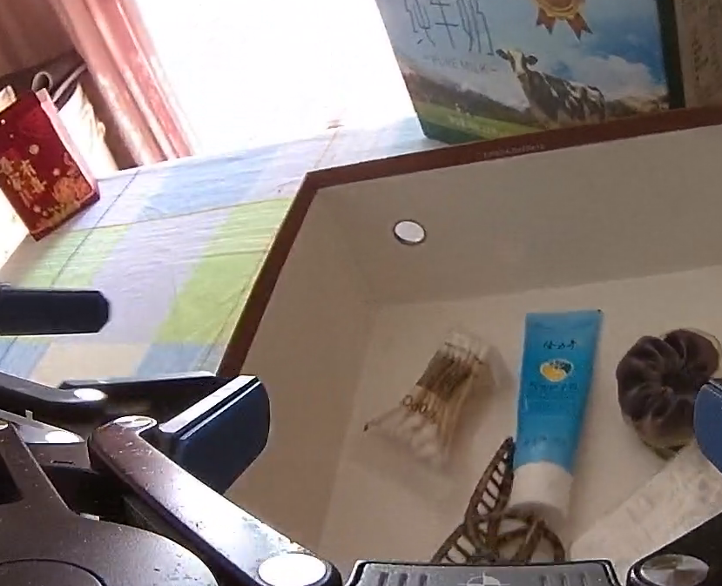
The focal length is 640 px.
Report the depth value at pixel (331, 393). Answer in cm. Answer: 38.2
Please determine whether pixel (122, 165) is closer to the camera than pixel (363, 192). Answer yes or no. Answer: no
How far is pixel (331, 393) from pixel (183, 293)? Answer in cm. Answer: 24.4
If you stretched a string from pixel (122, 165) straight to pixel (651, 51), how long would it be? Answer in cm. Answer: 177.3
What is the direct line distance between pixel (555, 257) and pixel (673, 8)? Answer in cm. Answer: 16.7
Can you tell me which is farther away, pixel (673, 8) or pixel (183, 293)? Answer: pixel (183, 293)
